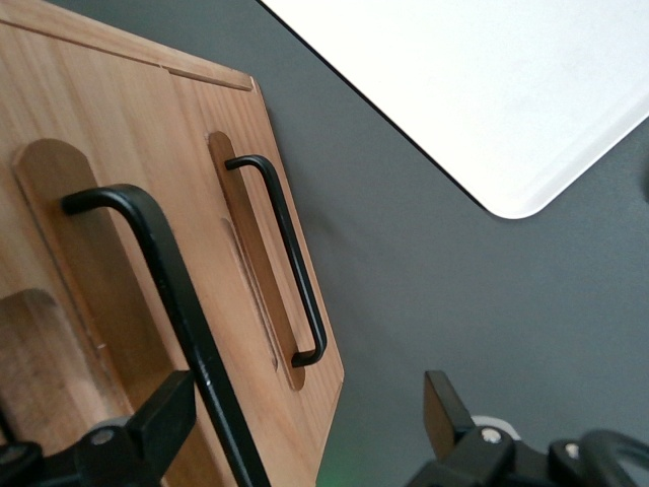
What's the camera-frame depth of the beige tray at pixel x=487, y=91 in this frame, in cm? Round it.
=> The depth is 35 centimeters.
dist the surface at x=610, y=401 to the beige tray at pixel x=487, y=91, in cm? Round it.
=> Just about 34 centimeters.
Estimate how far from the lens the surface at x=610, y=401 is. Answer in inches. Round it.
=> The depth is 16 inches.
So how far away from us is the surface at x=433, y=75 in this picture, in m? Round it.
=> About 0.35 meters from the camera.
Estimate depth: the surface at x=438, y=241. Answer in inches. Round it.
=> Somewhere near 16 inches.
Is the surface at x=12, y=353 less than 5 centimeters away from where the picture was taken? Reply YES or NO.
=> NO
